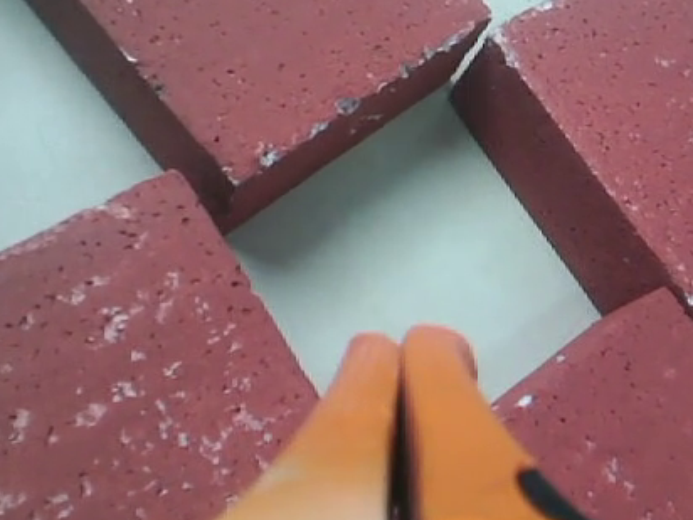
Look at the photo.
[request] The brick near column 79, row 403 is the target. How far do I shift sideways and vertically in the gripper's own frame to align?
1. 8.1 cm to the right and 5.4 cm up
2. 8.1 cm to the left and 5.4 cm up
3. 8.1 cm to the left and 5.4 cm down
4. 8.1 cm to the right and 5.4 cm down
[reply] 3
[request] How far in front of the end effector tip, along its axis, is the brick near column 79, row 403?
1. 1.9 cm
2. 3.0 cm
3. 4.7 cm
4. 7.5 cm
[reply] 4
